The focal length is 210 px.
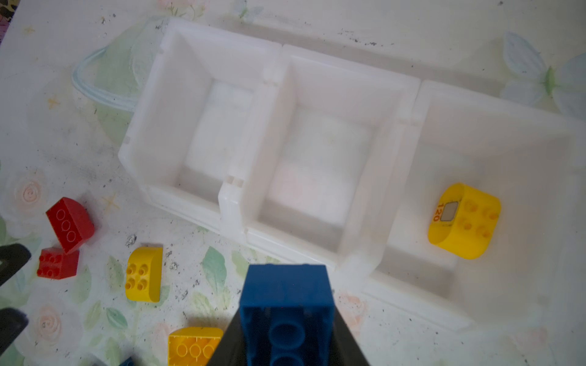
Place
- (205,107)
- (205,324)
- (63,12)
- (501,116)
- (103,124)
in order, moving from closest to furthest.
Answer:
(501,116)
(205,324)
(205,107)
(103,124)
(63,12)

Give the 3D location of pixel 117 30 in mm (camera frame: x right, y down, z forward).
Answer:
(-257, -231, 310)

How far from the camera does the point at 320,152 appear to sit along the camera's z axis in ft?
0.812

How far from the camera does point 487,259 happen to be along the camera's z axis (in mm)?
185

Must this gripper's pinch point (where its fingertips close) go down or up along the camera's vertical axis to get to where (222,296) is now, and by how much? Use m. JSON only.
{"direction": "down", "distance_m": 0.067}

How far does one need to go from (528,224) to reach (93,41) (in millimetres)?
562

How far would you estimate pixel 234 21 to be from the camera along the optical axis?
28.4cm

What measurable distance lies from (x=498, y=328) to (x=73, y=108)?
0.551 metres

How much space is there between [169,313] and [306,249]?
19.7cm

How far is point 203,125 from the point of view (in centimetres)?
27.4

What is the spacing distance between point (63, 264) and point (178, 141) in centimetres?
21.5

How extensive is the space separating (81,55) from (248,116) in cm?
33.9

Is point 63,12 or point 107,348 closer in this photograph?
point 107,348

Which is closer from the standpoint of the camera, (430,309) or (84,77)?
(430,309)

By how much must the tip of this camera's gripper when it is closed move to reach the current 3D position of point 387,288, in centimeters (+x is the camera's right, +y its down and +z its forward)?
(9.1, 3.1, 9.1)

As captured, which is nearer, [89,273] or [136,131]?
[136,131]

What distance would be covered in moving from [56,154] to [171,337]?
306mm

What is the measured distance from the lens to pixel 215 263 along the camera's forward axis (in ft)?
0.837

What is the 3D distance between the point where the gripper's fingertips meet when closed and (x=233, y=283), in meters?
0.176

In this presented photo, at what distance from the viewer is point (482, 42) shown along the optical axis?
0.236m

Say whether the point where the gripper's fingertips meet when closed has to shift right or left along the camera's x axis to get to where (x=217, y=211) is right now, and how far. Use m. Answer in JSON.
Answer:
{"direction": "left", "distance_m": 0.074}

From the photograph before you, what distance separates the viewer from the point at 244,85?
0.263 metres

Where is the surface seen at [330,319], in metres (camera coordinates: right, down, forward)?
(0.015, 0.041, 0.071)

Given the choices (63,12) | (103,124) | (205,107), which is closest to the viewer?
(205,107)

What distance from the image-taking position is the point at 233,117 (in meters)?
0.268

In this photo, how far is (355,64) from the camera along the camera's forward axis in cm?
17.4

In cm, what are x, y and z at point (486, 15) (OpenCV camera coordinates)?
(23.0, -19.4, 23.9)
